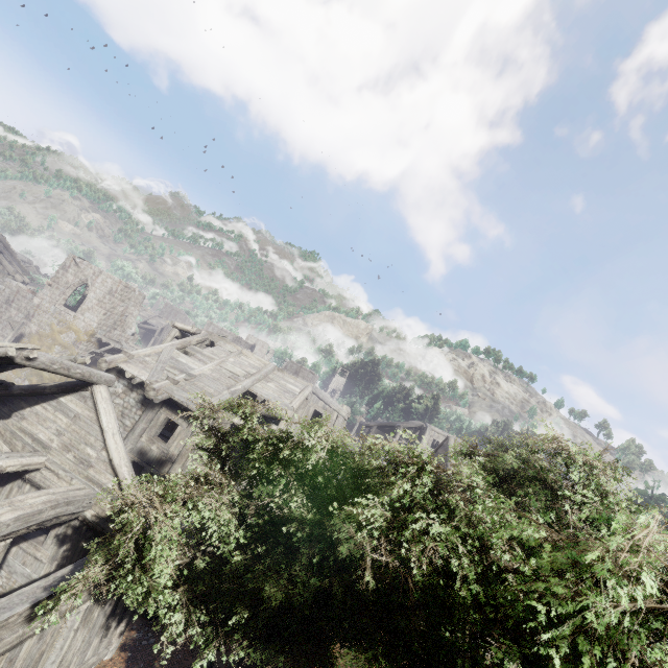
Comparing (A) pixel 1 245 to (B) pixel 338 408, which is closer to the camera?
(B) pixel 338 408

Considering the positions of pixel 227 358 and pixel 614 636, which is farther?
pixel 227 358

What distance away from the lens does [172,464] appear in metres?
13.3

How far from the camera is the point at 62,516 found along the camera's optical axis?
8.95 meters

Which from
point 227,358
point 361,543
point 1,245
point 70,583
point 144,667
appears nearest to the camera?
point 361,543

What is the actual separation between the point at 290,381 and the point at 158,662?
446 inches

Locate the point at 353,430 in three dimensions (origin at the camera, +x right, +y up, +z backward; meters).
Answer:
(3.90, -19.48, -67.38)

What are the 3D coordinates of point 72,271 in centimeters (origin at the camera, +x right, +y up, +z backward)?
(-2257, 536, -2883)

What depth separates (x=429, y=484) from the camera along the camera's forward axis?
195 inches

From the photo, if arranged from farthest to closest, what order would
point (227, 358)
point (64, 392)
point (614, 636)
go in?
point (227, 358) > point (64, 392) > point (614, 636)

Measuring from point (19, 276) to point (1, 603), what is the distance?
41.1 metres

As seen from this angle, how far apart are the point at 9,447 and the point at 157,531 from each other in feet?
30.1

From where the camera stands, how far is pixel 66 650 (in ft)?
23.5

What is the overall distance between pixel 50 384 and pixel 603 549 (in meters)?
14.0

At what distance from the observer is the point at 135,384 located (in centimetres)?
1431

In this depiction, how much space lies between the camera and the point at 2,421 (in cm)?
1074

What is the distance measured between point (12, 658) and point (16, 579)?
5308 mm

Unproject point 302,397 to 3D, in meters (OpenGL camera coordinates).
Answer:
(-1.62, -3.22, -17.03)

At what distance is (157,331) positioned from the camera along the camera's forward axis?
53.2 meters

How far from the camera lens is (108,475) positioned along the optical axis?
9953 millimetres

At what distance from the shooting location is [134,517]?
510 cm

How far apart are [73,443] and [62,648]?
520 cm

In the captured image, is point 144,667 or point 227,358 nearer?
point 144,667
